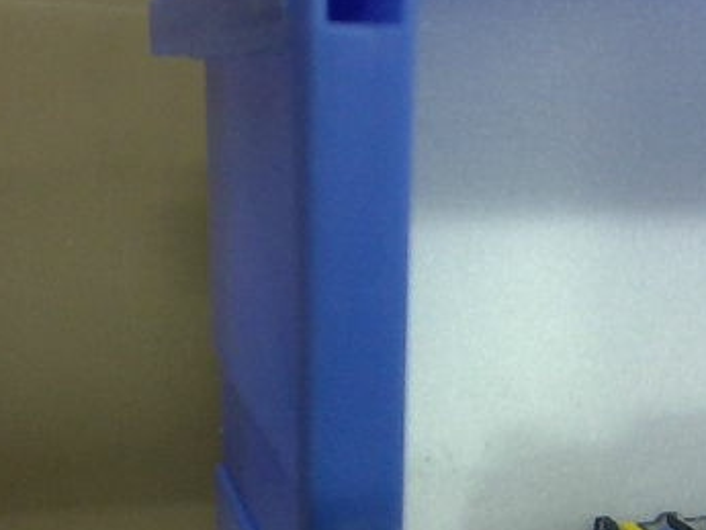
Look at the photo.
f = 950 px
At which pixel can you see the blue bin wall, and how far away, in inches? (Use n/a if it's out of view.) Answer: column 355, row 305, 4.4 inches
